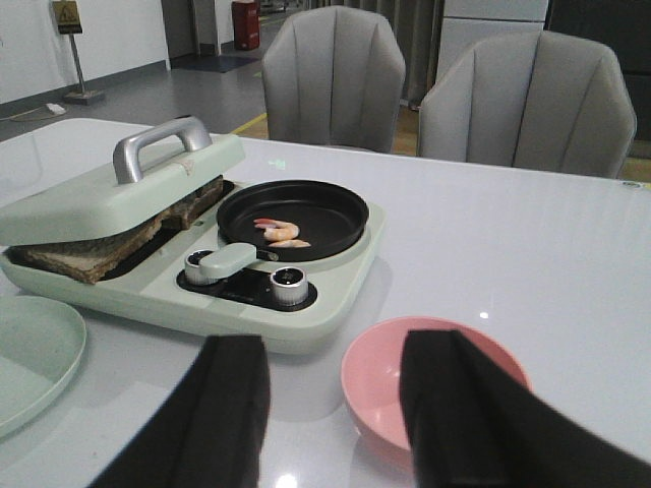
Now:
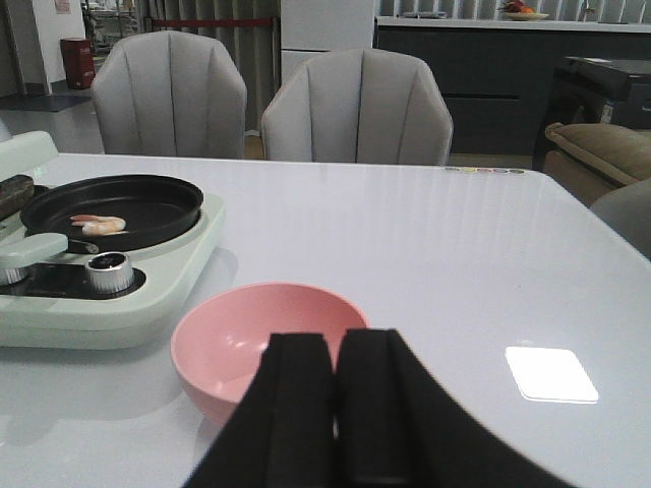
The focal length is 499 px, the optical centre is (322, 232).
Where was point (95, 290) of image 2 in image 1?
[276, 300]
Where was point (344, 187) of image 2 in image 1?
[504, 197]
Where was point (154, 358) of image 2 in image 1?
[317, 365]
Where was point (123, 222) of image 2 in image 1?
[297, 229]
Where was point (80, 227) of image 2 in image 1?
[262, 230]
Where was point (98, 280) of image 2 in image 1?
[279, 292]
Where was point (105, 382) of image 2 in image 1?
[277, 381]
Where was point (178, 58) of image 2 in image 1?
[342, 35]
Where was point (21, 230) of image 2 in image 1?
[215, 228]
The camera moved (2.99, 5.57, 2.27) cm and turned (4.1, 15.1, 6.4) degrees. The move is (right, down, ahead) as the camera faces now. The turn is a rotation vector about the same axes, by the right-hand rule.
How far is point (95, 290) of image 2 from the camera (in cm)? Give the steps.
Match in image 1: (276, 300)
Lens distortion: small
Corrected for the turn = (276, 300) rotated by (-4.1, -15.1, -6.4) degrees = (146, 355)
Parallax in y = 355 - 290 = 65 px
Pixels from centre = 355 - 232 = 123 px
Depth = (focal length * move down - pixels from centre * move ahead) / parallax = (499 * 5.57 - 123 * 2.27) / 65 = (2779.43 - 279.21) / 65 = 2500.22 / 65 = 38.5 cm
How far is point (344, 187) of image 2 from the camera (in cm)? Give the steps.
Match in image 1: (504, 197)
Lens distortion: small
Corrected for the turn = (504, 197) rotated by (-4.1, -15.1, -6.4) degrees = (362, 222)
Parallax in y = 222 - 187 = 35 px
Pixels from centre = 222 - 232 = -10 px
Depth = (focal length * move down - pixels from centre * move ahead) / parallax = (499 * 5.57 - (-10) * 2.27) / 35 = (2779.43 - (-22.7)) / 35 = 2802.13 / 35 = 80.1 cm
